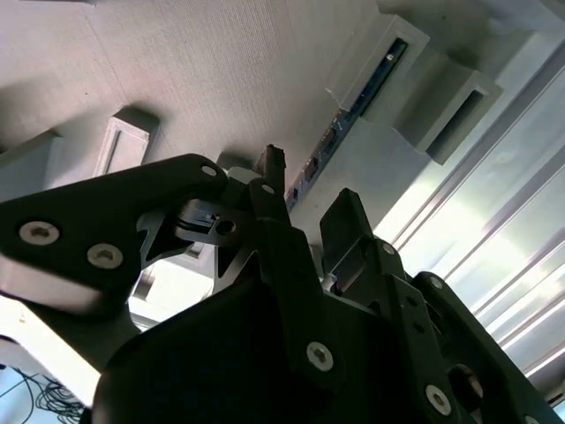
> please estimate depth for the spot at (x=490, y=283)
(Unit: centimeters)
21.6
> Which of the spot at (x=470, y=87) and the spot at (x=172, y=86) is the camera farther from?
spot at (x=172, y=86)
> Of the spot at (x=150, y=90) and the spot at (x=267, y=222), which is a longer way from the camera?
spot at (x=150, y=90)
> Checking: how far is the spot at (x=470, y=87) from the spot at (x=267, y=222), in centimeters?
9.3
> What distance separates the spot at (x=447, y=17) from the camera, in centimeters?
13.8
